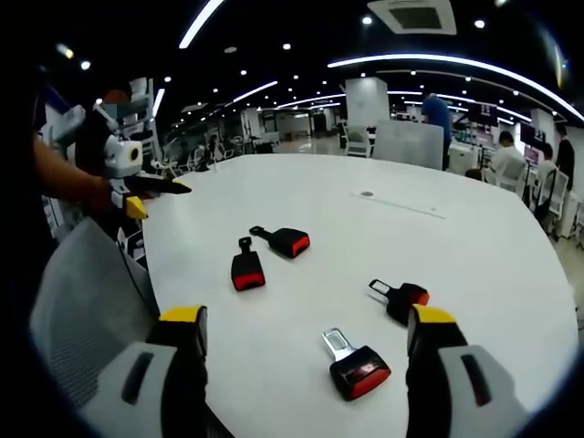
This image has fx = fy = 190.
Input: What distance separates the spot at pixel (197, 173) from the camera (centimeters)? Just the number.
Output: 135.7
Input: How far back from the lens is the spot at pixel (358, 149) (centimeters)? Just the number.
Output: 266.2
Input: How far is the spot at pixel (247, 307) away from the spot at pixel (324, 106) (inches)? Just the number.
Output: 265.8
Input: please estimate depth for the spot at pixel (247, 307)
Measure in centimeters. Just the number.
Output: 24.5
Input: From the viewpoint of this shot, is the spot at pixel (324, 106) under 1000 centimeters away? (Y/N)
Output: Y.
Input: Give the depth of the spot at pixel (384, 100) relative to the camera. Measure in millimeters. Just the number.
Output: 4450
